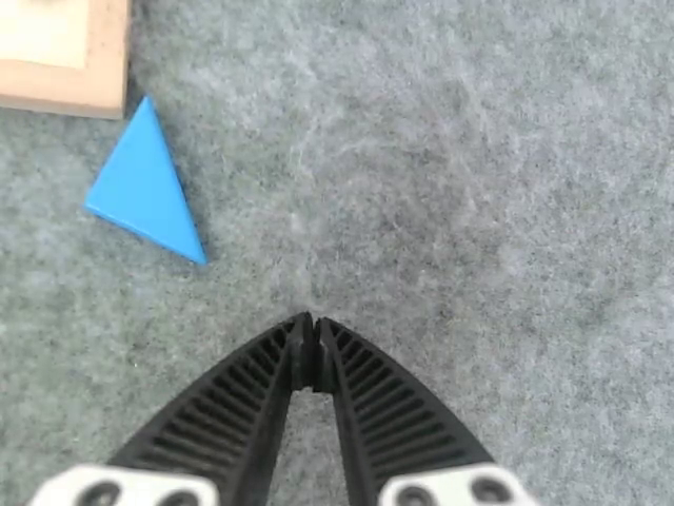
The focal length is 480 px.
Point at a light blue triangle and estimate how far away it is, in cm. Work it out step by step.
Location: (145, 191)
Edges: (89, 210), (178, 179)
Size in pixels = sqrt((178 - 89)**2 + (210 - 179)**2) = 94 px
Actual size ~ 2.4 cm
Distance from the camera = focal length * actual size / size in pixels = 480 * 2.4 / 94 = 12.3 cm
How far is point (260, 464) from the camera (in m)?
0.091
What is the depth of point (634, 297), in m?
0.196
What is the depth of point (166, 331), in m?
0.136
